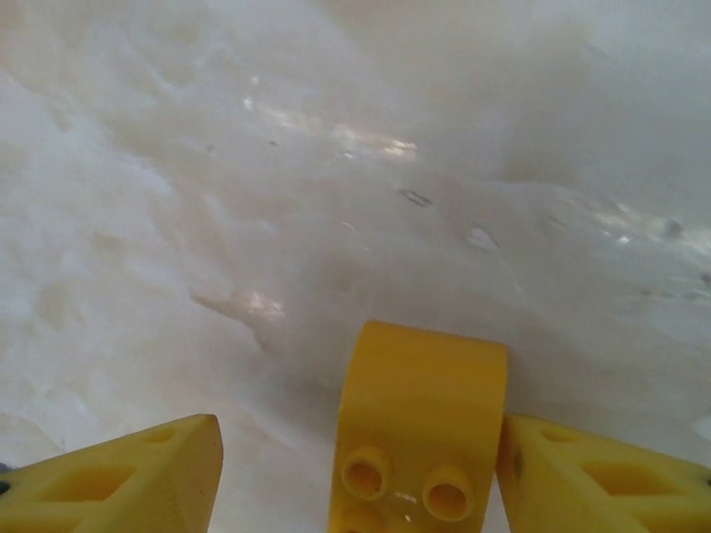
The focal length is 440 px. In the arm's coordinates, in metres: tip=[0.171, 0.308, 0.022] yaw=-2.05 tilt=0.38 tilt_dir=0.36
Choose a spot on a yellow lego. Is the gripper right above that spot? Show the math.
Yellow lego: pixel (422, 434)
Spot straight below the gripper: (358, 436)
Offset right in the picture ≈ 0.014 m
Offset up in the picture ≈ 0.007 m
Picture right, in the arm's axes = (cos(yaw), sin(yaw)) = (cos(-2.05), sin(-2.05)) = (-0.461, -0.887)
Picture up, in the arm's axes = (-sin(yaw), cos(yaw)) = (0.887, -0.461)
Move = offset right · picture right + offset up · picture up = 0.014 · (-0.461, -0.887) + 0.007 · (0.887, -0.461) = (0.000, -0.016) m
Target = tip + move = (0.171, 0.308) + (0.000, -0.016) = (0.171, 0.292) m
Distance to move = √(0.000² + (-0.016)²) = 0.016 m
Lined up (within 0.02 m)? 0.016 < 0.02, so yes
